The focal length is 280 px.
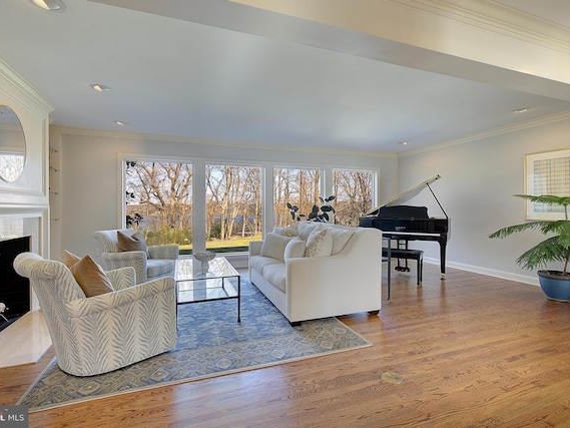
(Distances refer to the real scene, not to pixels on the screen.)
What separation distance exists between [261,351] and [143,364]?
3.00ft

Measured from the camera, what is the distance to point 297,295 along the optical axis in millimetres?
2788

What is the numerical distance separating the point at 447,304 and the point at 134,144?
5.32 metres

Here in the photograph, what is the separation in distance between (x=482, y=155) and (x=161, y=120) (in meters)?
5.38

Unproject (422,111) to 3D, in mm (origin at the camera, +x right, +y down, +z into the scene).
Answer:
(1834, -1370, 3791)

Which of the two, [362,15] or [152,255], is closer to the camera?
[362,15]

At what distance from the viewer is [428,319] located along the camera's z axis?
9.99ft

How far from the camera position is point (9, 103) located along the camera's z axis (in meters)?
2.71

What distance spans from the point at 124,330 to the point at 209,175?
12.2 ft

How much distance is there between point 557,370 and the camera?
2.11 m

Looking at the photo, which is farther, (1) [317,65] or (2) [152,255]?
(2) [152,255]

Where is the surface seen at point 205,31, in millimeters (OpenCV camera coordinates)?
(-580, -1331, 2031)

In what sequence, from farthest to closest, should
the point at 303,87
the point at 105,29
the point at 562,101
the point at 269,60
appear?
the point at 562,101 > the point at 303,87 > the point at 269,60 > the point at 105,29

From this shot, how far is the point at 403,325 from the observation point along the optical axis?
114 inches

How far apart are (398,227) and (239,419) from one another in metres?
4.04

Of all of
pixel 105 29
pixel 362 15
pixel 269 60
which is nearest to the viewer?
pixel 362 15

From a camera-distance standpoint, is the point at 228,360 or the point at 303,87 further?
the point at 303,87

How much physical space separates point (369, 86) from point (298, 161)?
3.02 meters

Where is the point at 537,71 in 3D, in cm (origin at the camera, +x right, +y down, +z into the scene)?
(184, -104, 208)

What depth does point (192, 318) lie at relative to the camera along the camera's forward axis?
3.04 m

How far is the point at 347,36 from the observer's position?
1.60 metres

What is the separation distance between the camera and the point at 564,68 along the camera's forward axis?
2.21m

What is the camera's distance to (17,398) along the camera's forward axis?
1.75 m
